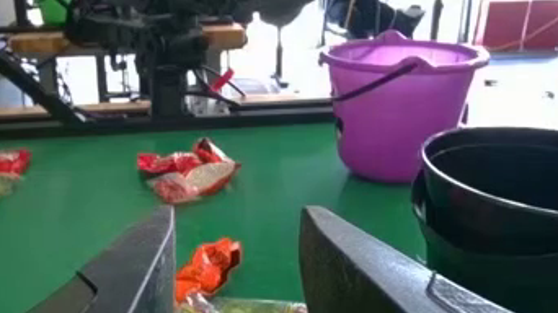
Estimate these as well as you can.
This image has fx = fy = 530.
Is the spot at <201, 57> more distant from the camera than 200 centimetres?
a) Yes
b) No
b) No
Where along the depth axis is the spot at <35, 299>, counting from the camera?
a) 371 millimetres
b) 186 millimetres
a) 371 millimetres
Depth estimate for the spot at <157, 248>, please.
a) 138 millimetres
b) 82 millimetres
b) 82 millimetres
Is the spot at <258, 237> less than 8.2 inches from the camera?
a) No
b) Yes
a) No
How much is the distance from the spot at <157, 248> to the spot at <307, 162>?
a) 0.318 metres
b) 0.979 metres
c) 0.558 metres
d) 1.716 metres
c) 0.558 metres
